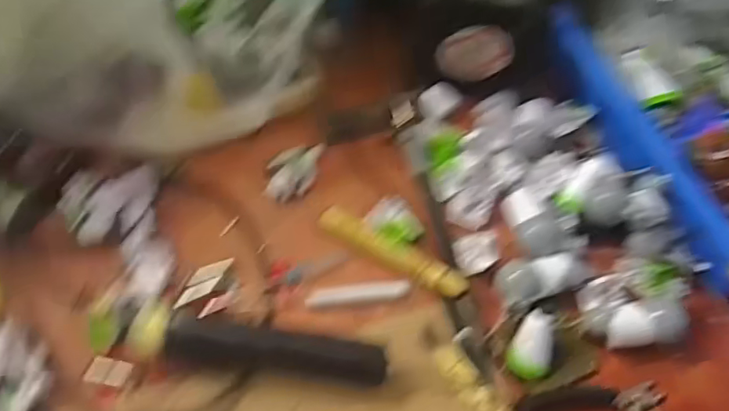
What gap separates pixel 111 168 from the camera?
529 mm

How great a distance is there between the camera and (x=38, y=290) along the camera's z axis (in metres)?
0.47

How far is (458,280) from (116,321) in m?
0.27

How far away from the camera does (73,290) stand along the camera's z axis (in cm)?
47.5

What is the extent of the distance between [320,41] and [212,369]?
318mm

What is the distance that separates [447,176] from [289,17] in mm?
197

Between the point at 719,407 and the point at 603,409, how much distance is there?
0.313ft

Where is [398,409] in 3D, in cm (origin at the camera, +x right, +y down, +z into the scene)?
(2.5, 15.1, 42.9)

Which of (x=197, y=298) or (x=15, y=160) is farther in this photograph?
(x=15, y=160)

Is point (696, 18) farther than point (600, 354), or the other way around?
point (696, 18)

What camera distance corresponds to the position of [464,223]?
1.691 ft

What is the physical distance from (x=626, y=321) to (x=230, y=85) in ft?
1.25

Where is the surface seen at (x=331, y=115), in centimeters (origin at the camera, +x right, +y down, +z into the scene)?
(-3.1, -8.6, 55.4)

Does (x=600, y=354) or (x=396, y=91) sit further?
(x=396, y=91)

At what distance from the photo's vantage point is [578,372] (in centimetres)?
44.7

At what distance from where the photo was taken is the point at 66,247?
49.2cm

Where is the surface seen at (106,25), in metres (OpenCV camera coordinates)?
(-0.204, -0.142, 0.456)

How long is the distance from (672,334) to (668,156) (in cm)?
14.1

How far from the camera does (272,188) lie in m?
0.53

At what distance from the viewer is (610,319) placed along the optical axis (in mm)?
448

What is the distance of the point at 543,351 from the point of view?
44.0 centimetres
